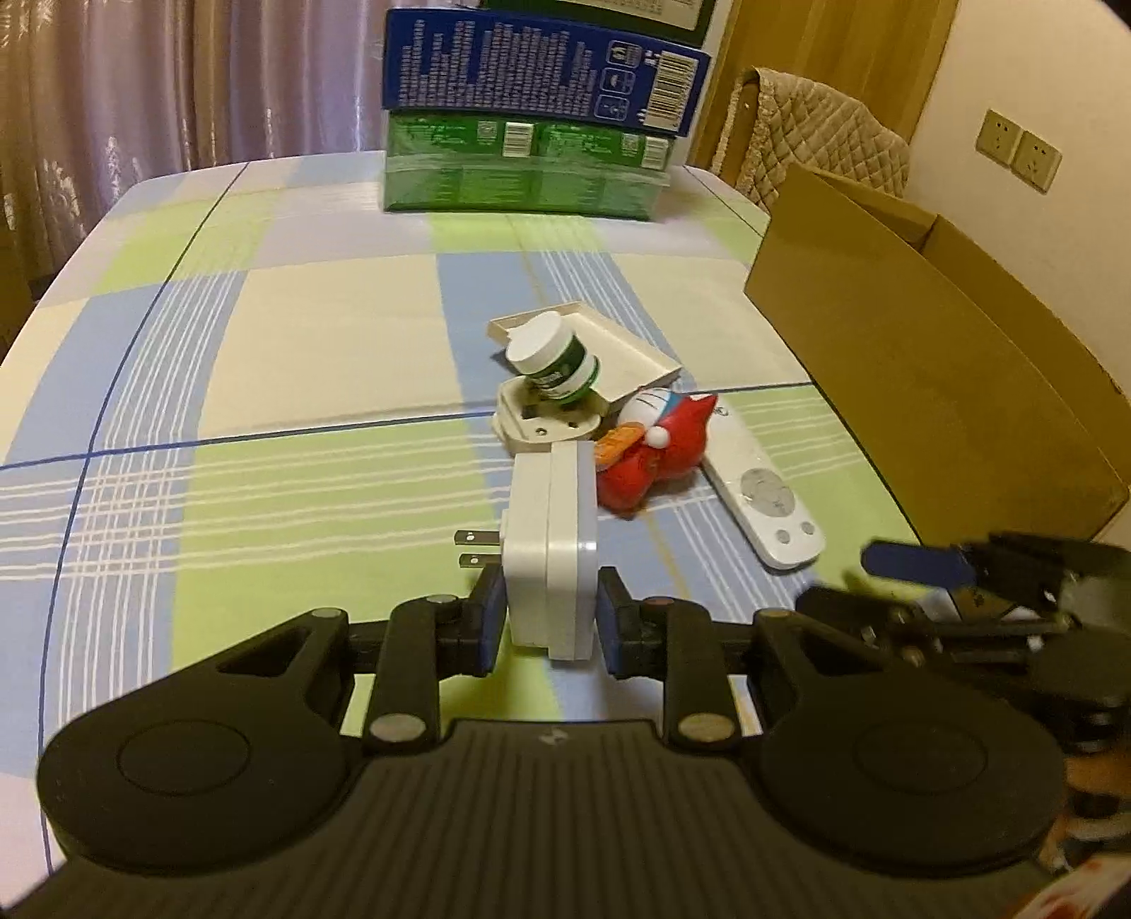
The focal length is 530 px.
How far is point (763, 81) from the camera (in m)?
0.540
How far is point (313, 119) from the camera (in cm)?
106.1
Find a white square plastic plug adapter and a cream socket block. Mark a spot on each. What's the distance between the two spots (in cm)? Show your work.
White square plastic plug adapter: pixel (548, 548), depth ~ 13.7 cm
Cream socket block: pixel (545, 428), depth ~ 25.3 cm
Offset in the image plane ~ 3.6 cm
Depth offset = 25.3 - 13.7 = 11.6 cm
Distance = sqrt(offset in the image plane**2 + depth offset**2) = sqrt(3.6**2 + 11.6**2) = 12.1 cm
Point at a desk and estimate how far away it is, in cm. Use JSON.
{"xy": [283, 354], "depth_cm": 28.1}
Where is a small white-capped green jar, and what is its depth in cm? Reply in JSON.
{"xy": [555, 358], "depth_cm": 22.9}
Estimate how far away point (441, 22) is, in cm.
29.9
